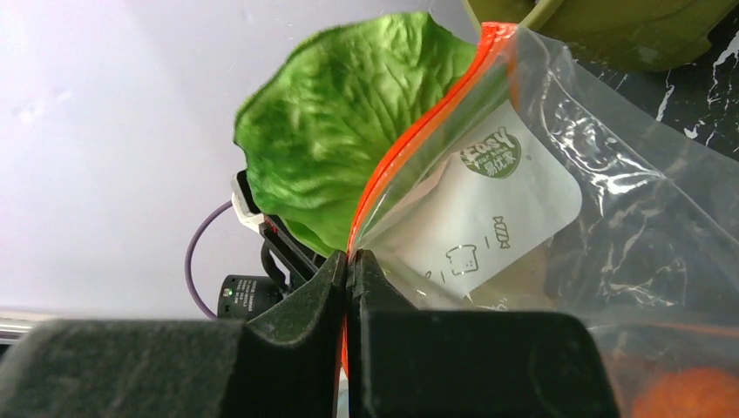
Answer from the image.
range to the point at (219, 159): 66.0 cm
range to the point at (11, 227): 65.0 cm
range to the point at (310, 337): 6.5 cm
